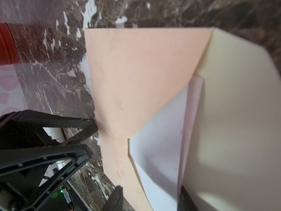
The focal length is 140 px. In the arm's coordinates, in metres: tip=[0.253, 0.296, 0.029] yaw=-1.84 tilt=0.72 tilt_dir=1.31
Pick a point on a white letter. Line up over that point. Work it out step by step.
White letter: pixel (161, 140)
Spot straight below the gripper: (161, 164)
Offset right in the picture ≈ 0.001 m
Offset up in the picture ≈ 0.025 m
Picture right, in the arm's axes = (cos(yaw), sin(yaw)) = (cos(-1.84), sin(-1.84)) = (-0.266, -0.964)
Picture up, in the arm's axes = (-sin(yaw), cos(yaw)) = (0.964, -0.266)
Move = offset right × picture right + offset up × picture up = 0.001 × (-0.266, -0.964) + 0.025 × (0.964, -0.266) = (0.024, -0.008) m
Target = tip + move = (0.253, 0.296) + (0.024, -0.008) = (0.277, 0.288) m
Distance to move = √(0.024² + (-0.008)²) = 0.025 m
Lined up already (within 0.02 m)? 0.025 ≥ 0.02, so no
